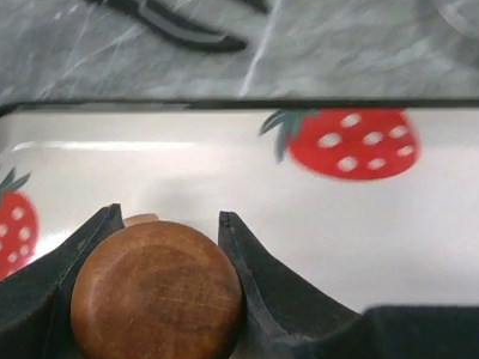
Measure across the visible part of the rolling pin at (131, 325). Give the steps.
Physical span: about 2.8 cm
Edge pixels: (71, 316), (236, 342)
Span in the image = sqrt((236 - 71)^2 + (342 - 316)^2) = 167 px
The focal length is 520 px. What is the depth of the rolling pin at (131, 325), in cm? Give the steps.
Depth = focal length * physical span / span in the image = 520 * 2.8 / 167 = 8.7 cm
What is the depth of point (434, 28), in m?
0.290
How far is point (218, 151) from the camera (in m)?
0.284
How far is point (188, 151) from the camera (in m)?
0.286
